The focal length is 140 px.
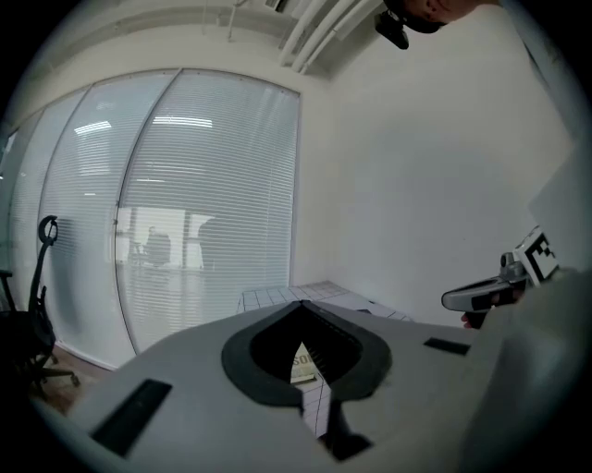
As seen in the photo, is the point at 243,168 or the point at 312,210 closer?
the point at 243,168

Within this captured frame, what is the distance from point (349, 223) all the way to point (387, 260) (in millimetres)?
327

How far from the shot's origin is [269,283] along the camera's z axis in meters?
0.818

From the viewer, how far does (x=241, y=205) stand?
2.496 feet

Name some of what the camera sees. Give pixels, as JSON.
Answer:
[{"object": "green book", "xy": [301, 367]}]

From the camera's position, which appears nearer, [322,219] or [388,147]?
[388,147]

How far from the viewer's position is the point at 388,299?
1.827 ft

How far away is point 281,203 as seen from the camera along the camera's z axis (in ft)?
2.814

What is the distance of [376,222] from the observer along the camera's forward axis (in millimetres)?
659

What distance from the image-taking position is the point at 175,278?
592 mm

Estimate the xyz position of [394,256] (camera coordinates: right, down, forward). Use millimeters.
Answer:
(442, 99, 557)

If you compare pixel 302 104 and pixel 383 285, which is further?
pixel 302 104

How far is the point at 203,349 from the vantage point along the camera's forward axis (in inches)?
1.74

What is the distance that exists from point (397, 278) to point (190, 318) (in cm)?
109.4

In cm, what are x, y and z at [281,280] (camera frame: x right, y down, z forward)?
(-9.8, 28.9, 84.9)

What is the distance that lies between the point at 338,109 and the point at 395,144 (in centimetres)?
72.7

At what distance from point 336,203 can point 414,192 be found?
1.706ft

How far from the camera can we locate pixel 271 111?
2.687 ft
